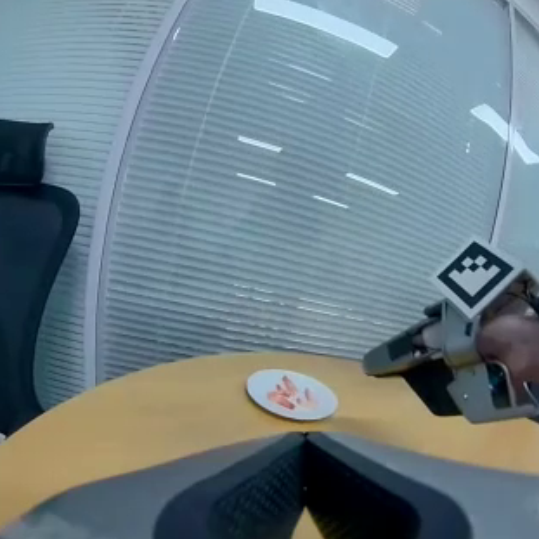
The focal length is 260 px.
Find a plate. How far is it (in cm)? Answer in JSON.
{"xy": [292, 394], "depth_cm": 42.1}
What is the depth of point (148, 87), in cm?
46.0
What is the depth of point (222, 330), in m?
0.641
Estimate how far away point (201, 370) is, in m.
0.446
